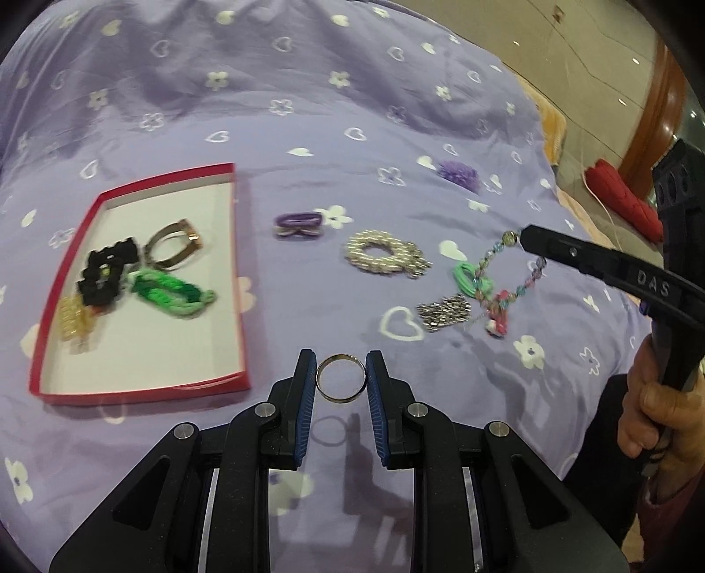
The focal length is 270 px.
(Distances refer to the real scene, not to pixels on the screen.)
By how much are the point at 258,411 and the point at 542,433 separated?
22.7cm

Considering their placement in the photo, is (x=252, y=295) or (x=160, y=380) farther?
(x=252, y=295)

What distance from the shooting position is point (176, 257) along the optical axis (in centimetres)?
21.9

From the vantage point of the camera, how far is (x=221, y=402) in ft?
0.514

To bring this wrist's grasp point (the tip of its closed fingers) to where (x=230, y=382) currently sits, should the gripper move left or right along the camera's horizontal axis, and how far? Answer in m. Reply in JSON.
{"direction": "left", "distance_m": 0.065}

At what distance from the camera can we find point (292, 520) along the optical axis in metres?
0.101

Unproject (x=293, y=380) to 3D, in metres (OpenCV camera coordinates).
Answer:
(-0.017, 0.033, 0.097)

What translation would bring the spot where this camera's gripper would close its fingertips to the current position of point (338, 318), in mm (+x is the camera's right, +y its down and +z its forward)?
(-1, -13, 85)

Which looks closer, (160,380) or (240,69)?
(160,380)

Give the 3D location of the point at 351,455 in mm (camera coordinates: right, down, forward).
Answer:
(7, 95, 137)

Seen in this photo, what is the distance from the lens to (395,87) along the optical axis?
0.450 metres

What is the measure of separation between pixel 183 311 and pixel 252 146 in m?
0.288

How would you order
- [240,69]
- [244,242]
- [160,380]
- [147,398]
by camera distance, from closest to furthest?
[147,398]
[160,380]
[244,242]
[240,69]

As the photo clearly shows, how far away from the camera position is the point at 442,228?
1.071 ft

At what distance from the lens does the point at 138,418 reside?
0.447 ft

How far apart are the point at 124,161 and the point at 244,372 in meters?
0.404

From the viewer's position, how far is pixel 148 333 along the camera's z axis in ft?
0.592

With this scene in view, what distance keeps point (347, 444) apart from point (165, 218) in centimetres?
30.3

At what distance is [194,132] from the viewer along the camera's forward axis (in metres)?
0.348

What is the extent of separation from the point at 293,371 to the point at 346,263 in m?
0.120

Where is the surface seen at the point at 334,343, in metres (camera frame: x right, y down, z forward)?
(-0.004, 0.039, 0.201)

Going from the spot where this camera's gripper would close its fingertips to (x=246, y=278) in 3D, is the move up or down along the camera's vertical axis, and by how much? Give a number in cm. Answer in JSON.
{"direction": "up", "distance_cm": 4.5}

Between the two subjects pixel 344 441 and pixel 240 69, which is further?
pixel 240 69

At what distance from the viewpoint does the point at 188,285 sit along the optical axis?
0.200 m

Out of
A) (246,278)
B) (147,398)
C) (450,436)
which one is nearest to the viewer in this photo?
(450,436)

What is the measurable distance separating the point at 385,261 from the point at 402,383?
0.567 ft

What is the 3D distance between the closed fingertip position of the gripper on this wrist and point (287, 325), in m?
0.084
